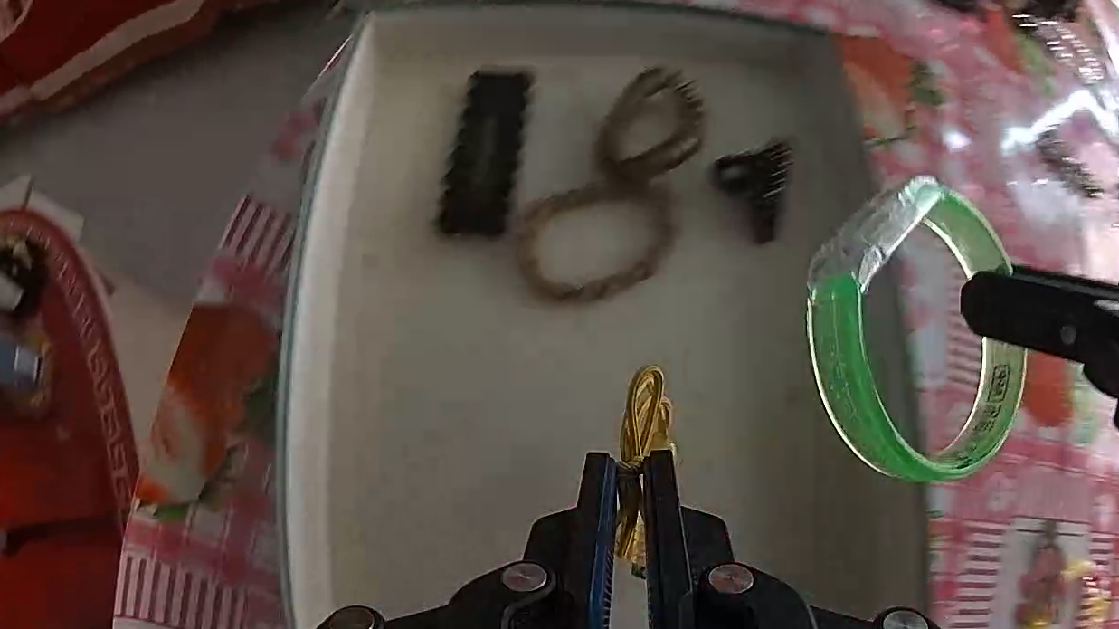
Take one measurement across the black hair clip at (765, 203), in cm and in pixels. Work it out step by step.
True size ≈ 3.4 cm
Opposite edges: (748, 153), (776, 235)
Size in the image = √((776 − 748)² + (235 − 153)²) = 87 px
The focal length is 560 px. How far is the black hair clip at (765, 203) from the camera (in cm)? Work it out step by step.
Depth = focal length × true size ÷ size in the image = 560 × 3.4 ÷ 87 = 21.9 cm
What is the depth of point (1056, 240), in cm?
25.5
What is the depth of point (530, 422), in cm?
18.4
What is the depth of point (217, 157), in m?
0.722
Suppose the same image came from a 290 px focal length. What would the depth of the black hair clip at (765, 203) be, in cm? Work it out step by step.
Depth = focal length × true size ÷ size in the image = 290 × 3.4 ÷ 87 = 11.3 cm
